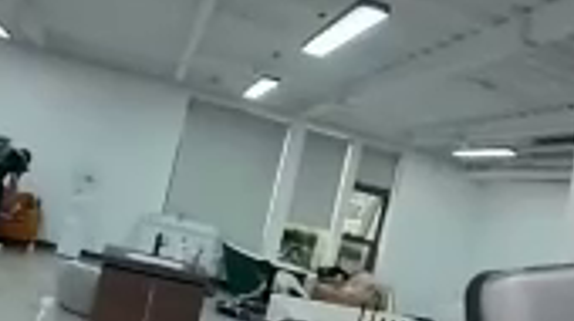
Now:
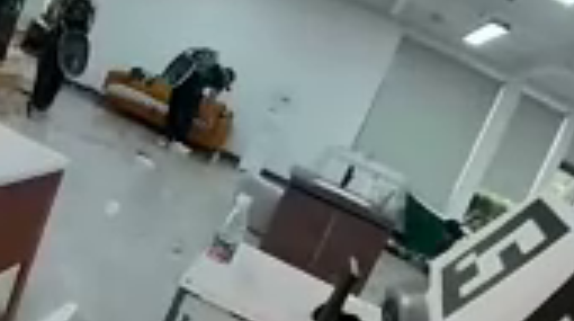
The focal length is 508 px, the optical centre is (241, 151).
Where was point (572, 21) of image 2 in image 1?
[332, 65]
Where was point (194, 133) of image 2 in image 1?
[2, 228]
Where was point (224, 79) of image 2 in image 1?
[21, 162]
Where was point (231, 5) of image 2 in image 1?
[17, 91]
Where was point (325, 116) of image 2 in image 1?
[131, 187]
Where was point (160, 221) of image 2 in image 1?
out of view
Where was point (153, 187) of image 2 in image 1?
out of view
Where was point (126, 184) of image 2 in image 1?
out of view
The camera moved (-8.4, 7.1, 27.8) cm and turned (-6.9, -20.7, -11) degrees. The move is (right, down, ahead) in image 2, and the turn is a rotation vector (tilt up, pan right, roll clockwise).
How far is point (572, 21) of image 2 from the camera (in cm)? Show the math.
Match in image 1: (332, 65)
Lens distortion: too large to triangulate
Depth ≈ 406.6 cm
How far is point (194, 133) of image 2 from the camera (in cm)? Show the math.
Match in image 1: (2, 228)
Lens distortion: too large to triangulate
Depth ≈ 501.7 cm
